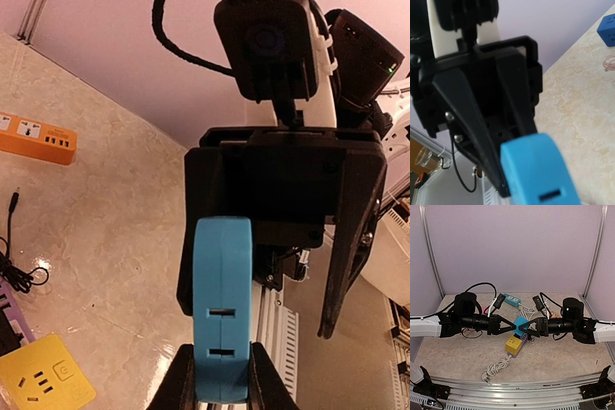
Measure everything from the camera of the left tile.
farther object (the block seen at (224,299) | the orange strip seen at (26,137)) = the orange strip
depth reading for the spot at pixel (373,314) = 65.3 cm
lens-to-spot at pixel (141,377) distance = 29.1 cm
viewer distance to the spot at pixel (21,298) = 27.2 cm
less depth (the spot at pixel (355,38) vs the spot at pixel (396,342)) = the spot at pixel (355,38)
